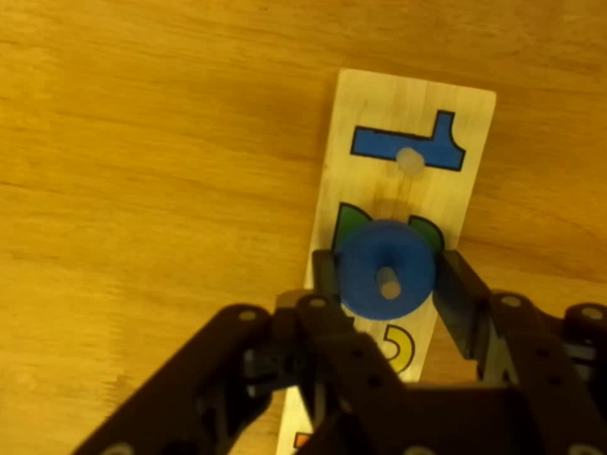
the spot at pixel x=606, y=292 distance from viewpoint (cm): 19.2
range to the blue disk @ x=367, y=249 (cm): 16.4
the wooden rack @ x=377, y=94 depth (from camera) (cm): 16.2
